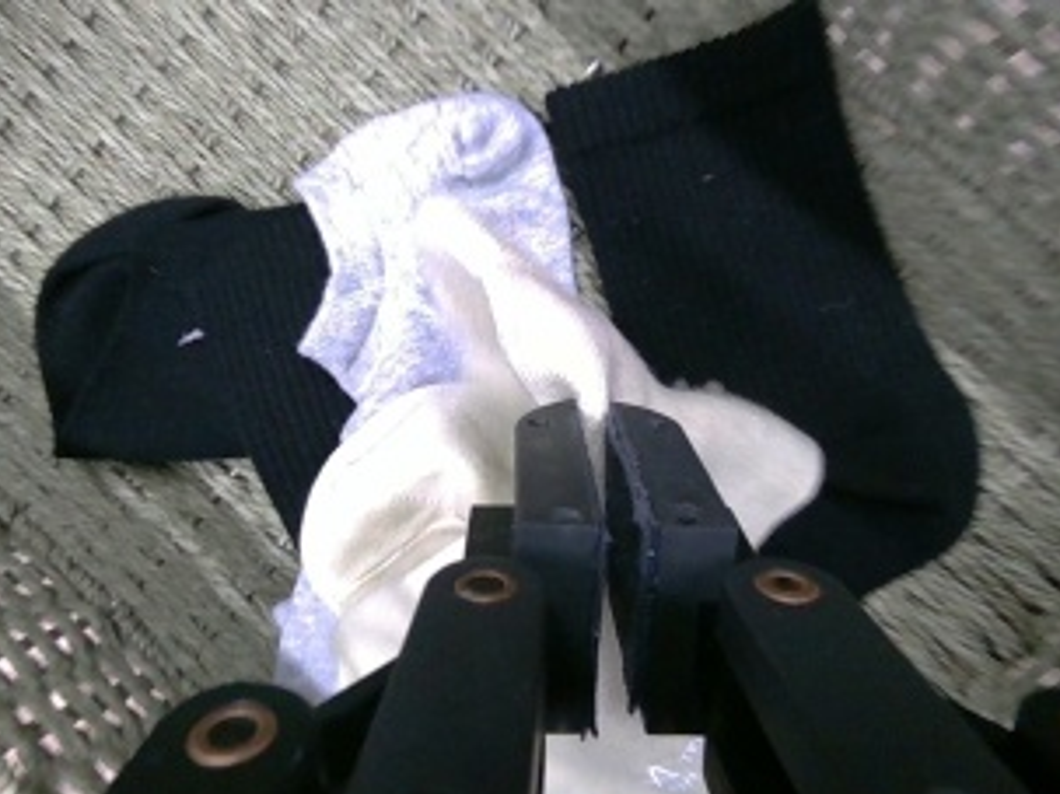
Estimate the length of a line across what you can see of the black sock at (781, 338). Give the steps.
Physical size: about 14.7 cm
Edge pixels: (674, 55), (875, 585)
Apparent size = sqrt((875 - 674)^2 + (585 - 55)^2) = 567 px
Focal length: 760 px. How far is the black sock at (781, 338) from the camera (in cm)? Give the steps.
Distance from the camera = focal length * physical size / apparent size = 760 * 14.7 / 567 = 19.7 cm
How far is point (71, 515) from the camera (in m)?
0.225
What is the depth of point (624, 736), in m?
0.135
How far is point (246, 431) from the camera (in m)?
0.207
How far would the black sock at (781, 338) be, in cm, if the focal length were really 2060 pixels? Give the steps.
Distance from the camera = focal length * physical size / apparent size = 2060 * 14.7 / 567 = 53.4 cm
